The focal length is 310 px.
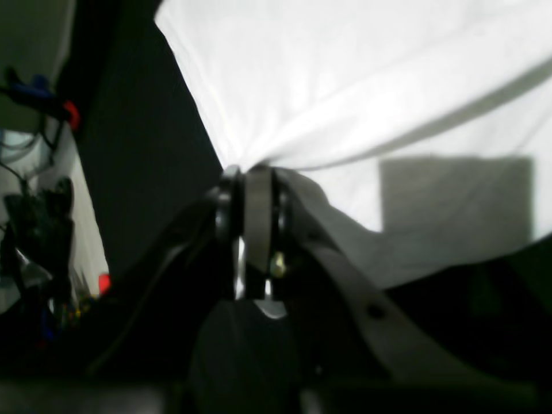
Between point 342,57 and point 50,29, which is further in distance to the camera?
point 50,29

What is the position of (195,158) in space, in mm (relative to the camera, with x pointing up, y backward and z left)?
(45, -287, 76)

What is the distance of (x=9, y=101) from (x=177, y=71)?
1.825 feet

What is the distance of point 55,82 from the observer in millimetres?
586

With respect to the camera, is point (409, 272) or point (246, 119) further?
point (246, 119)

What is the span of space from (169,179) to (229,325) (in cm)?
16.2

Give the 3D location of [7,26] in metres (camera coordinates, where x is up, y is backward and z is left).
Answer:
(0.323, -0.519, 0.481)

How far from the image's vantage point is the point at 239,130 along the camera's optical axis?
241 millimetres

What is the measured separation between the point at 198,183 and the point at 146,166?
4.40 inches

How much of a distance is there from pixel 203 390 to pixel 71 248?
417mm

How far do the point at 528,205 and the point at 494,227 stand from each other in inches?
0.51

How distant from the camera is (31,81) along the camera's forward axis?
59.4 centimetres

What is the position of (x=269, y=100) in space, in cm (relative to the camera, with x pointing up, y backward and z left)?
(7.4, -21.8, 0.5)

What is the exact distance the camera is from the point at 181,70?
300 millimetres

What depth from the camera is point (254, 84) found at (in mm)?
229

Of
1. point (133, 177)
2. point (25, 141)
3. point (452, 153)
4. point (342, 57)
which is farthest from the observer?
point (25, 141)

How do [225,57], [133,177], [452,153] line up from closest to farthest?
1. [452,153]
2. [225,57]
3. [133,177]

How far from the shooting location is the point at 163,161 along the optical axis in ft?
1.081

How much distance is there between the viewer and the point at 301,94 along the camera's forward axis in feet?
0.652

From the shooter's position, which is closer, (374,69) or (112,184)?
(374,69)

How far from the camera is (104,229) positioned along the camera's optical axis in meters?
0.442

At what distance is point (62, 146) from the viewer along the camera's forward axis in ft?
1.941

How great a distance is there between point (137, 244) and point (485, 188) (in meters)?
0.353
